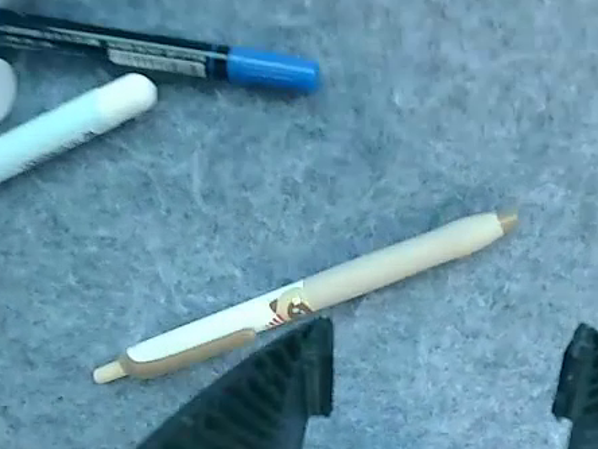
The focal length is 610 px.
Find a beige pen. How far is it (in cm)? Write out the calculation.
Location: (323, 290)
Endpoints: (94, 381), (516, 217)
Span in the image = √((516 - 94)² + (381 - 217)²) = 453 px
Real span ≈ 14.6 cm
Depth = focal length · real span / span in the image = 610 · 14.6 / 453 = 19.7 cm
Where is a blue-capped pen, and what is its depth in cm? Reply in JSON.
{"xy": [135, 53], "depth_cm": 17.5}
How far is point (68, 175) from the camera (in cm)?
19.2
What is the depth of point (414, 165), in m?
0.184
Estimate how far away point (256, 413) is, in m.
0.098
